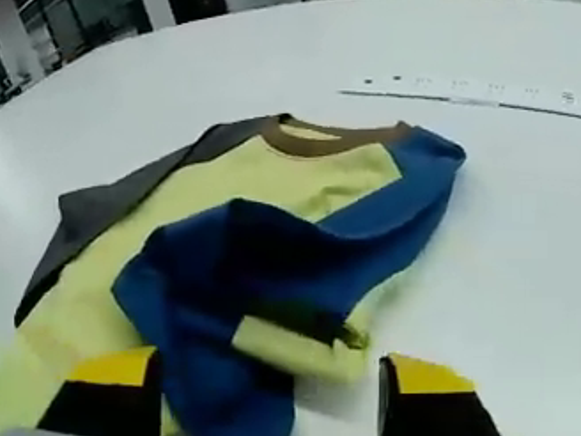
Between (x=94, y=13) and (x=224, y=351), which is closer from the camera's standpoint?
(x=224, y=351)

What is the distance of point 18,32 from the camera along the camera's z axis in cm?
413.8

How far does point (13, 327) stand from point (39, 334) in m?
0.07

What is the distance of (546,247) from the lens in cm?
18.9

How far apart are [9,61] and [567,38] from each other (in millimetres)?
6344

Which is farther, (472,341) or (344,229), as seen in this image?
(344,229)

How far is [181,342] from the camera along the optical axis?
16.1 centimetres

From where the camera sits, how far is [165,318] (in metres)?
0.16

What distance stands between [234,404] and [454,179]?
207 mm

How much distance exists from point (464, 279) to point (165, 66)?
2.328 ft

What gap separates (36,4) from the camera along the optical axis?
4.04m

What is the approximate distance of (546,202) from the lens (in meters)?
0.21

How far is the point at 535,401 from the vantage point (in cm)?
12.8

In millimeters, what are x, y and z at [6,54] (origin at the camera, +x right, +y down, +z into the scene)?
(-4320, -2403, 4073)

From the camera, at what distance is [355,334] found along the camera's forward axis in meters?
0.15

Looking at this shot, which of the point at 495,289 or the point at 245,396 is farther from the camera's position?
the point at 495,289

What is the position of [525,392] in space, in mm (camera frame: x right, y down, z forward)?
(108, 82, 133)
